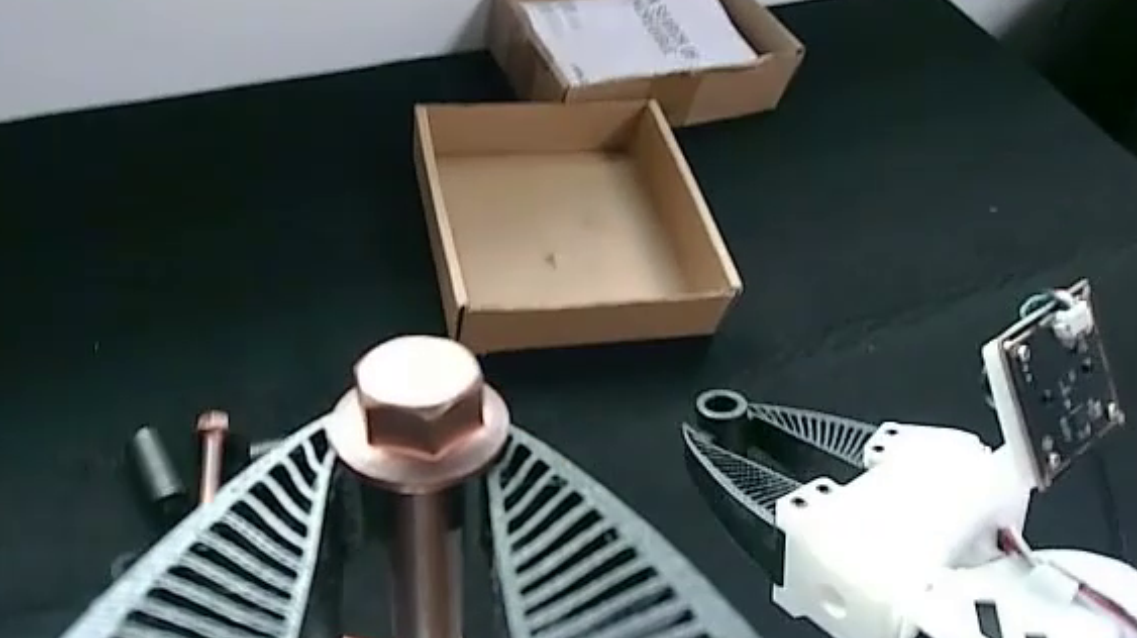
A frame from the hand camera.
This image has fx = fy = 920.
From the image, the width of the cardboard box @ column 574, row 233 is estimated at 16.4 cm.
